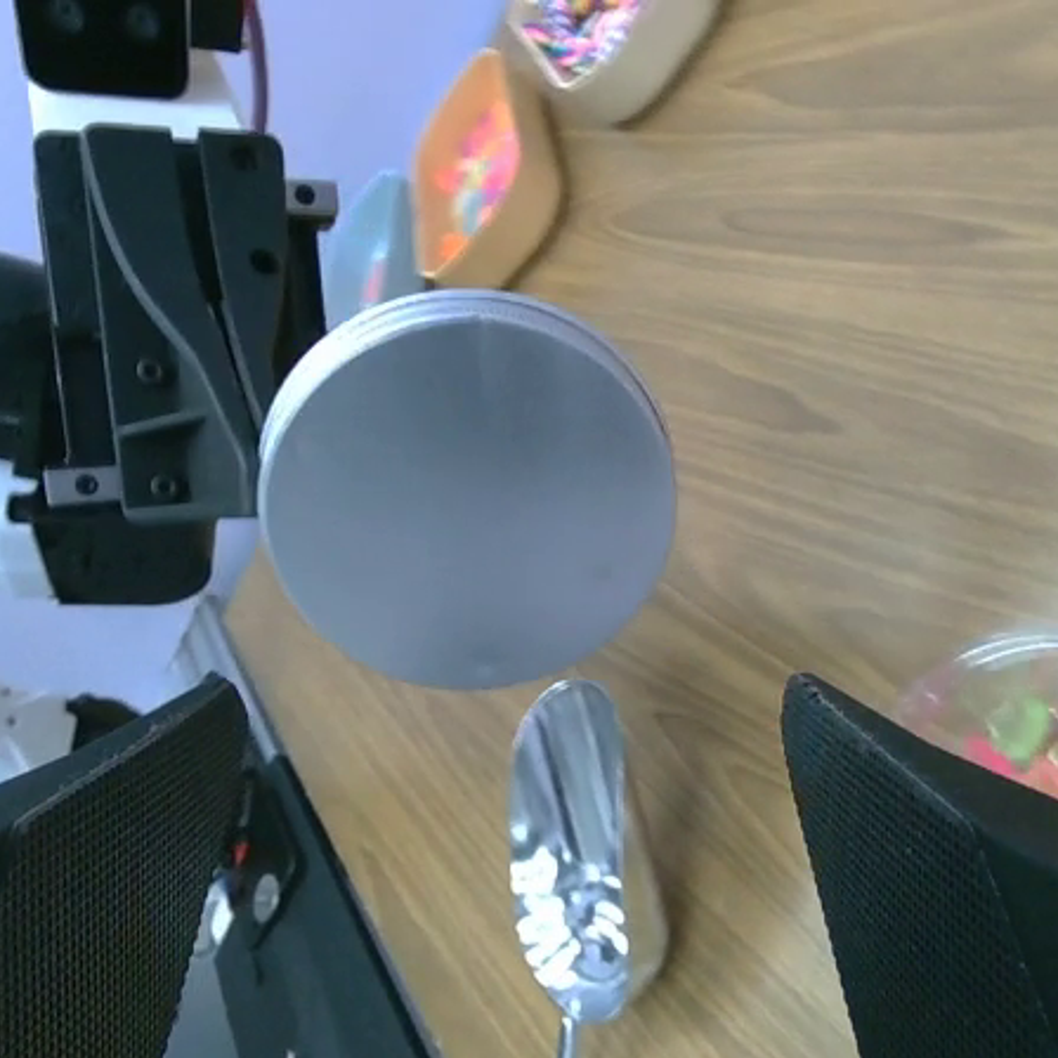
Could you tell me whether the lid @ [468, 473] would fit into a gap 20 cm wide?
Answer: Yep
